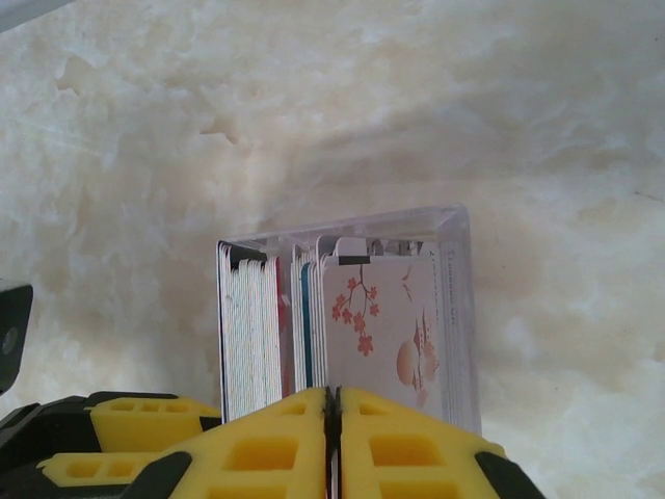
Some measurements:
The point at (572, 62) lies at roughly 15.1 centimetres from the camera.
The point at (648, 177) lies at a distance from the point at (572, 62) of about 5.0 centimetres.
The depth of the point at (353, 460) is 6.1 centimetres.
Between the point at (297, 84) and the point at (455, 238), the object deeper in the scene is the point at (297, 84).
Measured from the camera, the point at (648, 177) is 14.0 centimetres away.
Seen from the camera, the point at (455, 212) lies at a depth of 16.8 centimetres.
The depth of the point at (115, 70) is 27.2 centimetres.
